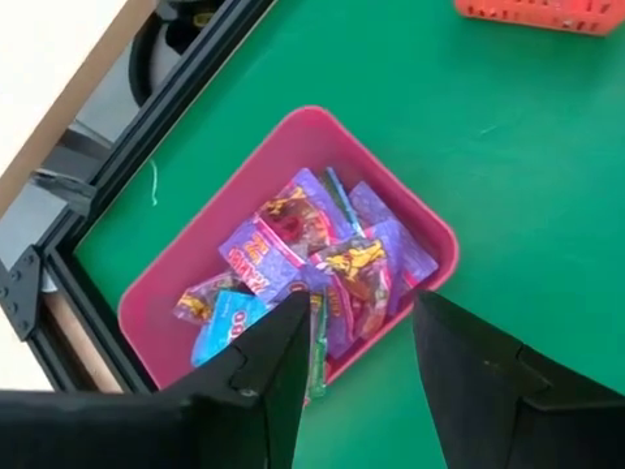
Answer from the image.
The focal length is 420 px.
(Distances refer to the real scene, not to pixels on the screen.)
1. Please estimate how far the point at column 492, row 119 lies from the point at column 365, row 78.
9.3cm
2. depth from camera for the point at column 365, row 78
30.4cm
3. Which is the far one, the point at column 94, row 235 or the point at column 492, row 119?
The point at column 94, row 235
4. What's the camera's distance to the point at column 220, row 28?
33.5cm
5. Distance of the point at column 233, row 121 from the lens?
33.8cm
